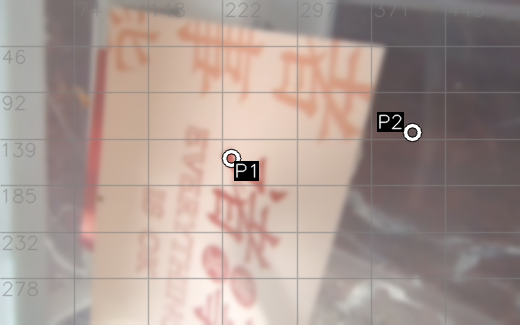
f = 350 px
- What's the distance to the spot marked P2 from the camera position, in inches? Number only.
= 6.1
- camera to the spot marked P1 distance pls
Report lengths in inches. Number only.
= 4.4
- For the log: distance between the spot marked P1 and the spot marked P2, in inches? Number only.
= 3.4
